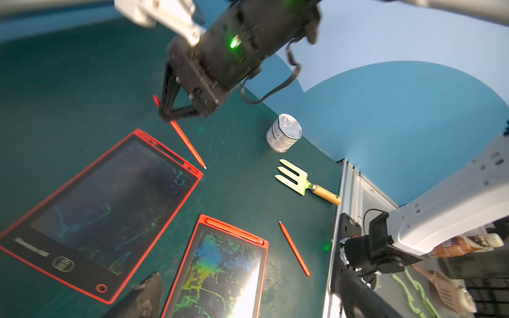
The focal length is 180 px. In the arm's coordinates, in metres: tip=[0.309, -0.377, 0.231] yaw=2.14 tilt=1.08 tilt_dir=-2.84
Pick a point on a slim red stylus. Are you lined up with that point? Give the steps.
Slim red stylus: at (187, 142)
Going straight down, the gripper lands at: (187, 281)
Error right in the image ~ -0.042 m
Error up in the image ~ 0.223 m
Image right, in the arm's axes = (cos(yaw), sin(yaw)) = (cos(2.14), sin(2.14)) = (-0.539, 0.842)
Image up, in the arm's axes = (-sin(yaw), cos(yaw)) = (-0.842, -0.539)
Move = error right * image right + error up * image up = -0.042 * (-0.539, 0.842) + 0.223 * (-0.842, -0.539) = (-0.165, -0.156) m
Goal = tip + move = (0.309, -0.377) + (-0.165, -0.156) = (0.144, -0.533) m
Length of the move = sqrt((-0.165)**2 + (-0.156)**2) = 0.227 m
Lined up (within 0.02 m)? 0.227 >= 0.02, so no
